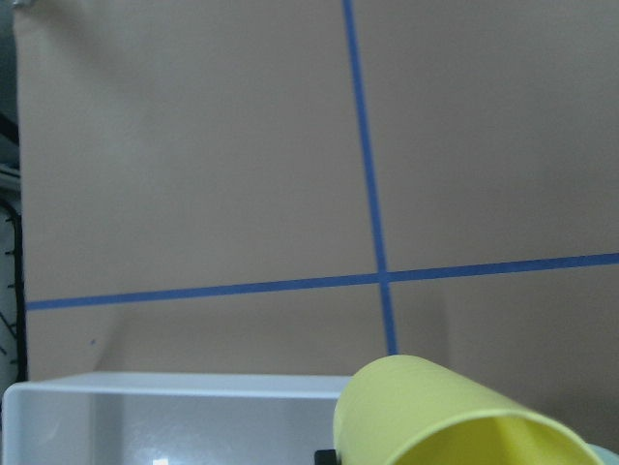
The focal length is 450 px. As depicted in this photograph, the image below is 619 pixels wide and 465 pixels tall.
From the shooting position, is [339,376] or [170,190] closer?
[339,376]

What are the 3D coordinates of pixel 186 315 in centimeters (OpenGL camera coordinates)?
(-12.9, -8.3, -46.7)

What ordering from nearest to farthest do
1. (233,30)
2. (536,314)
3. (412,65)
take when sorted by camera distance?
(536,314) < (412,65) < (233,30)

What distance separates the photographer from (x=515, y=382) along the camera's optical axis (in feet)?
1.346

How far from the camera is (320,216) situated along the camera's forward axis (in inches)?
17.88

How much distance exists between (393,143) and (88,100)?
0.345 meters

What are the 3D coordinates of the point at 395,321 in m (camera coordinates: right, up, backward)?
(0.082, -0.083, -0.433)

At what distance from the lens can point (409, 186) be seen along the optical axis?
443mm

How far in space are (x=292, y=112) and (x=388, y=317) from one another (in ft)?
0.752

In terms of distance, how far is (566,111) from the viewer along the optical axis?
0.425 metres

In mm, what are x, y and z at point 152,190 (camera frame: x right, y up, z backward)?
(-171, 48, -487)

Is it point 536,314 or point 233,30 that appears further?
point 233,30

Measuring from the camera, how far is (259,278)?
1.504 ft

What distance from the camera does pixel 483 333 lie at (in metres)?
0.419

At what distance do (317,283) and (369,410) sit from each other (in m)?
0.278

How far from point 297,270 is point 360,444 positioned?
11.89 inches

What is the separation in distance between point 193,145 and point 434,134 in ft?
0.823

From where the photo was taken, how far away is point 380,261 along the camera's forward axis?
44.0cm

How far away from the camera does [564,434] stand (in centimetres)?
17.1

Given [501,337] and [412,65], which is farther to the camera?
[412,65]

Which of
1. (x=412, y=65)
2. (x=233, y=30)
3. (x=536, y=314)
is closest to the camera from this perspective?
(x=536, y=314)

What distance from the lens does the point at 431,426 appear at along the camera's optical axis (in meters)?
0.146

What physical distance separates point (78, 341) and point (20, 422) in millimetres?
100
